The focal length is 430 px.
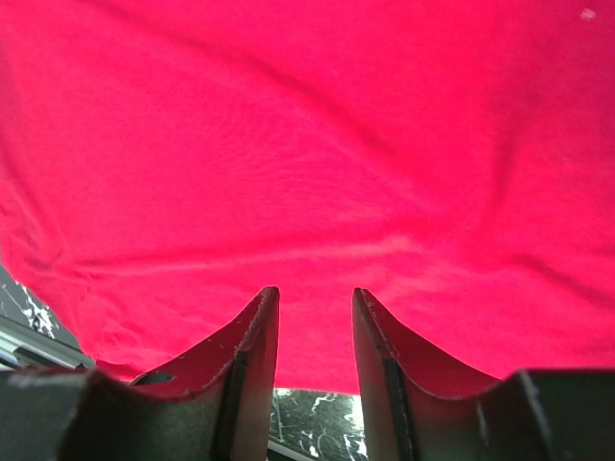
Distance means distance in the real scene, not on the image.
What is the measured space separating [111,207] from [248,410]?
30.1 cm

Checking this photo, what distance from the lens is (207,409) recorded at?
0.184ft

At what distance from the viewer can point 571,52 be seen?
0.160 meters

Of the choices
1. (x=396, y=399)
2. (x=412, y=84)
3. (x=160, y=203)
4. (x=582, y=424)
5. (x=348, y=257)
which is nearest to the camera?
(x=582, y=424)

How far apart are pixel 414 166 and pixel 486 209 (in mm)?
40

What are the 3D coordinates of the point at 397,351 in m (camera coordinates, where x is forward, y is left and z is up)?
(0.087, -0.019, -0.025)

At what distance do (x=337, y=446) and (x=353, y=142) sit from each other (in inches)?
10.48

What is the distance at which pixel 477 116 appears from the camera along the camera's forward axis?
186 millimetres

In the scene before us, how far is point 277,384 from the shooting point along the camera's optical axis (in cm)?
35.0

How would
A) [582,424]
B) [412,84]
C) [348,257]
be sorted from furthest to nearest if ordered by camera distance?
[348,257] → [412,84] → [582,424]

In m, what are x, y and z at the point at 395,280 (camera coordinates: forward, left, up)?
(0.247, -0.051, -0.029)

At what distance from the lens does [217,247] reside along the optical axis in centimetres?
30.6

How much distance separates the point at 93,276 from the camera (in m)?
0.405

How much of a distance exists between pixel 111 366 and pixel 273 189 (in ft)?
1.132

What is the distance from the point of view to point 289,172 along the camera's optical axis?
24.7cm

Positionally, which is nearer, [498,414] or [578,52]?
[498,414]

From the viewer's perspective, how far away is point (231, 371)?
3.09 inches

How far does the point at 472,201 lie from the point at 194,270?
0.214 m

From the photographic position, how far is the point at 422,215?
0.219m

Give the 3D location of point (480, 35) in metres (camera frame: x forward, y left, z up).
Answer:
(0.172, -0.070, 0.079)

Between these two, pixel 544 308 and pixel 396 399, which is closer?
pixel 396 399

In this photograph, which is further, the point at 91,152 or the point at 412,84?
the point at 91,152

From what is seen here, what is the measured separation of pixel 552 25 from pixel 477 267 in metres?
0.114
